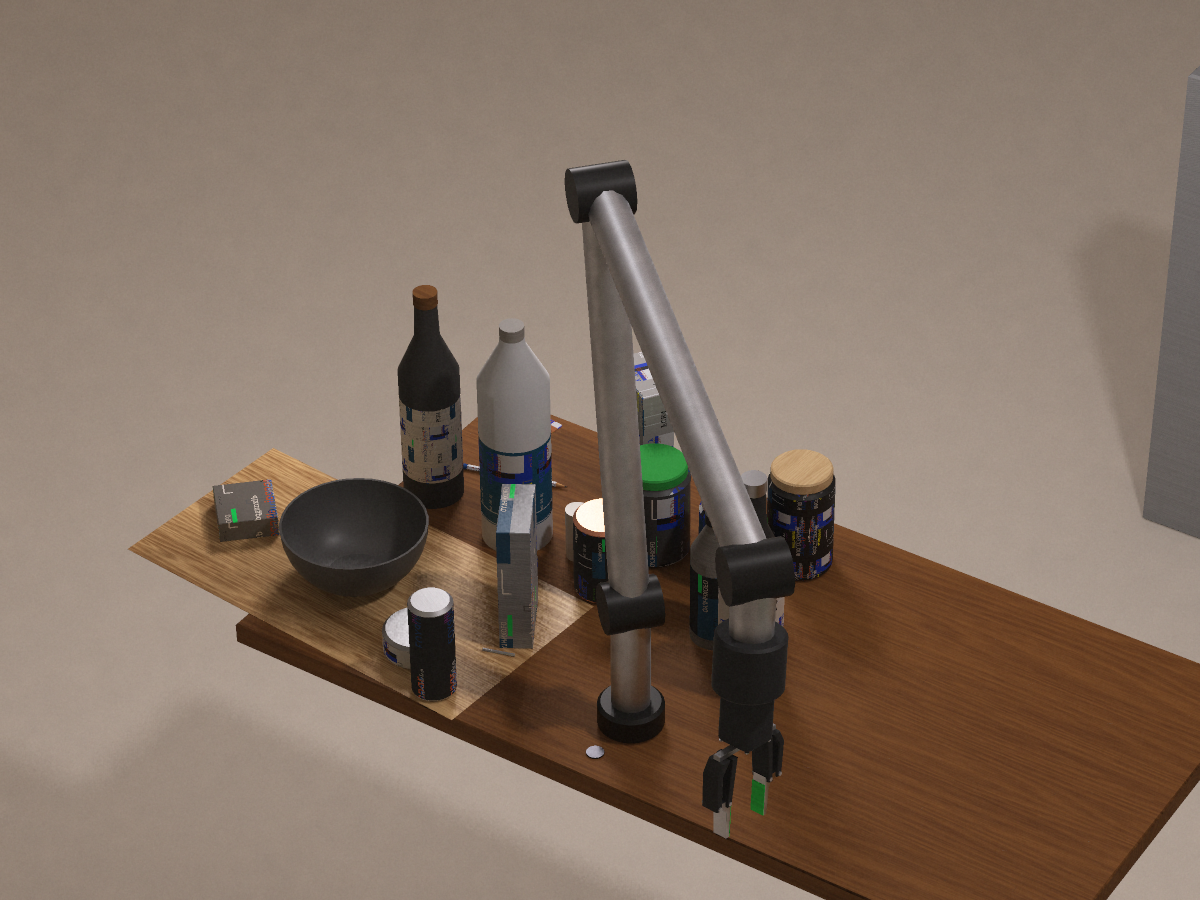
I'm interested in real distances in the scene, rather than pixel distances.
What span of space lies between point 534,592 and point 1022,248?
2.471 meters

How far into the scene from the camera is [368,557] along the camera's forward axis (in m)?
4.369

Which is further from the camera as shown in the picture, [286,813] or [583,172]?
[286,813]

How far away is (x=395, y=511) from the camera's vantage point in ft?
14.347

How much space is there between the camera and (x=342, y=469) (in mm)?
5973

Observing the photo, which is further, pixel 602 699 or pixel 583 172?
pixel 602 699

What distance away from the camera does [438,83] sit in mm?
6983

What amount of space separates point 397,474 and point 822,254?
99.1cm

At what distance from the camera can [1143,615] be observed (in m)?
5.646

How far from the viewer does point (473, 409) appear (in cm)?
610.8

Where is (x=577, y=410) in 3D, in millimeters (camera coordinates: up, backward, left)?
(68, -6103, 38)

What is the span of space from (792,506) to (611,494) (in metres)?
0.386

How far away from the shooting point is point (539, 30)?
7.146 meters

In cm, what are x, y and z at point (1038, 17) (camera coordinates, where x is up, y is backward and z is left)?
(86.9, -717.0, -88.1)

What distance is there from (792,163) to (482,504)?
2496 millimetres

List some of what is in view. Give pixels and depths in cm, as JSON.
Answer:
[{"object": "box", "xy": [245, 510], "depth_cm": 440.6}, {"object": "jar", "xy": [803, 509], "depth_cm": 426.0}]

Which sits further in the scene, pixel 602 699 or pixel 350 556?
pixel 350 556

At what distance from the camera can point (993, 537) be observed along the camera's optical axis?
5.810 meters
